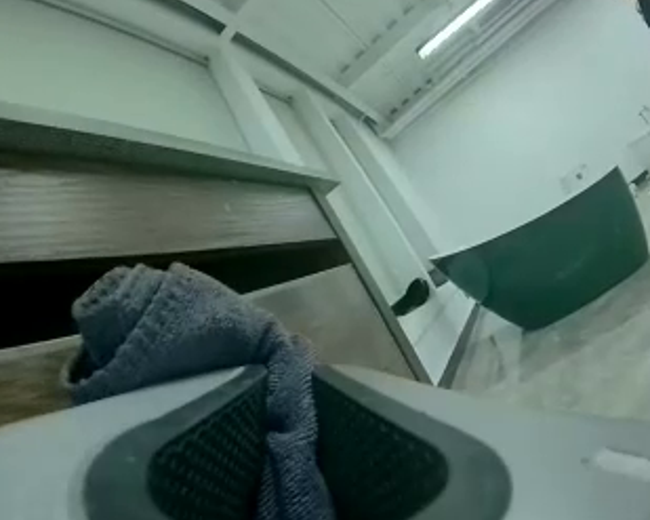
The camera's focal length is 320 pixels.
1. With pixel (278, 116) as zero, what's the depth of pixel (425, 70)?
Roughly 1.22 meters.
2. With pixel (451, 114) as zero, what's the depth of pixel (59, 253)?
Roughly -3.70 meters.
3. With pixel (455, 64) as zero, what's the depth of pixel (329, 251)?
Roughly -3.26 meters.
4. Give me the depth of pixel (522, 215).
Roughly 3.47 meters.
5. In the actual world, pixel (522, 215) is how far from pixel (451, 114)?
Roughly 1.56 meters.
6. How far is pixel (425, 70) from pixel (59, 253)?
Roughly 4.48 meters.
